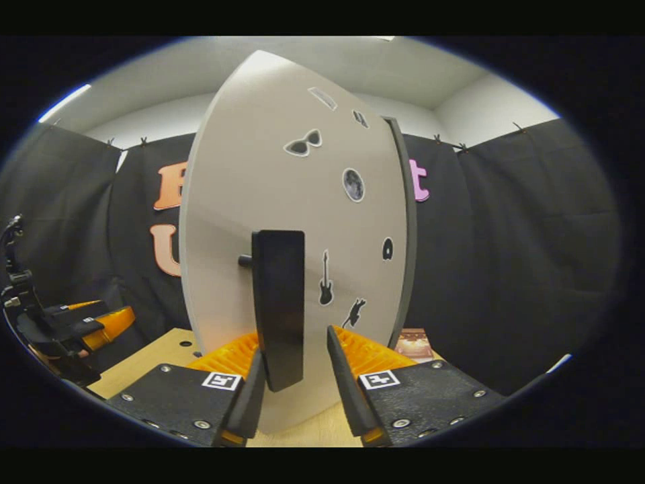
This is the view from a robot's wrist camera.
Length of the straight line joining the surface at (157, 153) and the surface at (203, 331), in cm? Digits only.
121.4
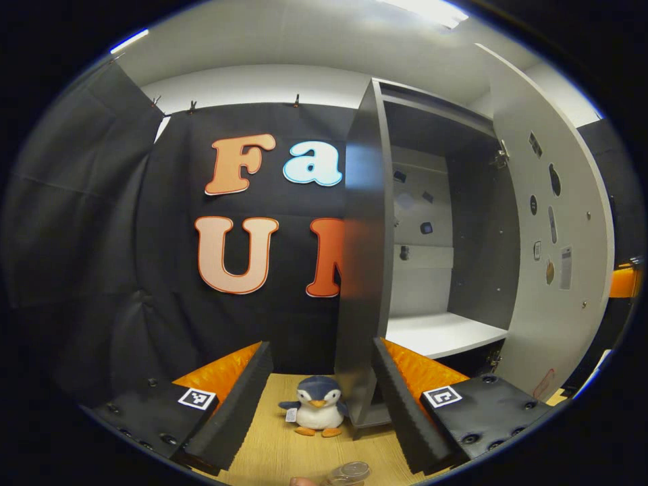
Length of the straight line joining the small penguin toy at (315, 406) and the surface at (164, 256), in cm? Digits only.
80.0
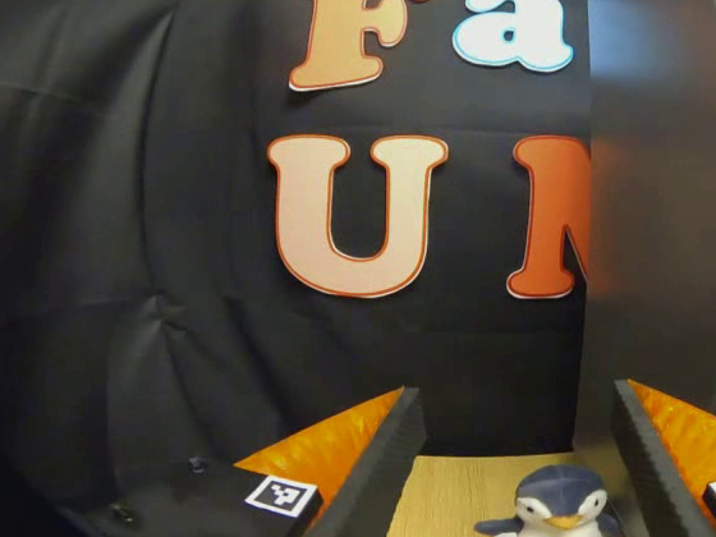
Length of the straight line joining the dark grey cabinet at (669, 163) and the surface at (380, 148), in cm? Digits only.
48.1
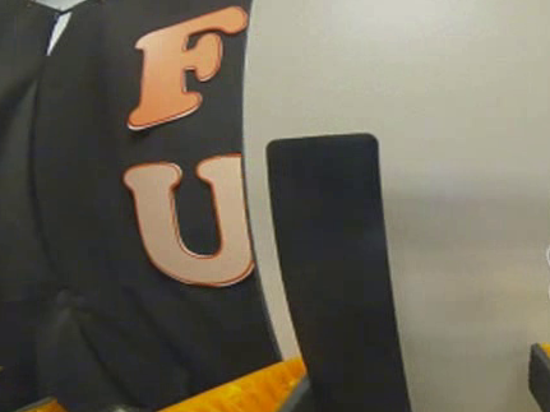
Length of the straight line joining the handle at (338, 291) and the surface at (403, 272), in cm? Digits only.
4.1
